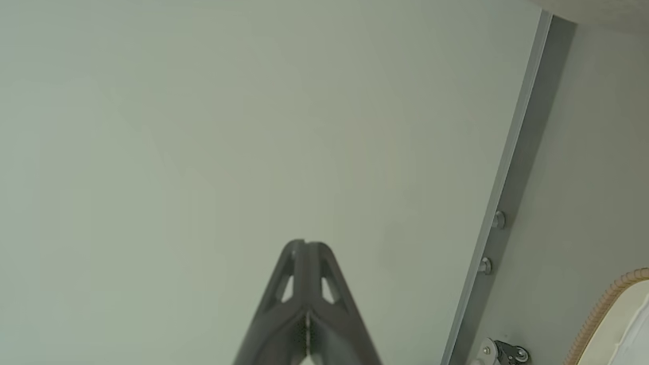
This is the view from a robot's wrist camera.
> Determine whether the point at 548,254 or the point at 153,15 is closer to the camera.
The point at 153,15.
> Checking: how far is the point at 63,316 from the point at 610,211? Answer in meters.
0.936 meters.
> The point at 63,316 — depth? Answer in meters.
0.689 meters.
